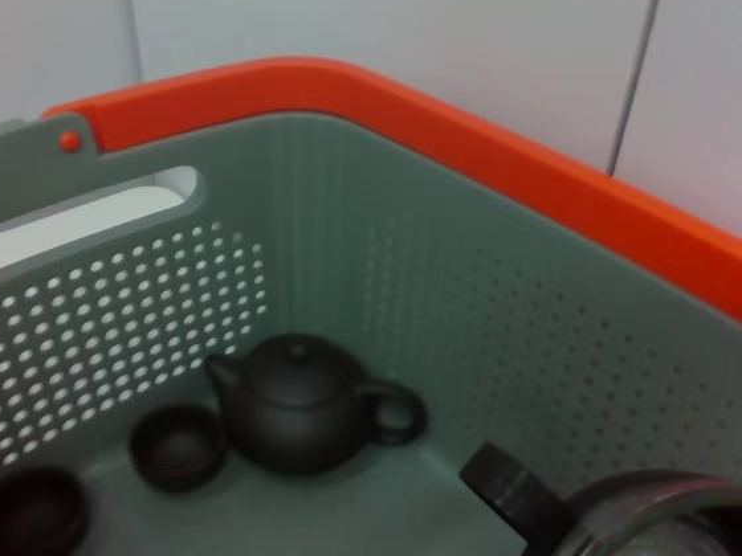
Question: Does the width of the black teapot exceed 2 inches?
1: No 2: Yes
Answer: 2: Yes

Question: I want to know how far the black teapot is from the camera.
1: 15.7 inches 2: 33.5 inches
Answer: 1: 15.7 inches

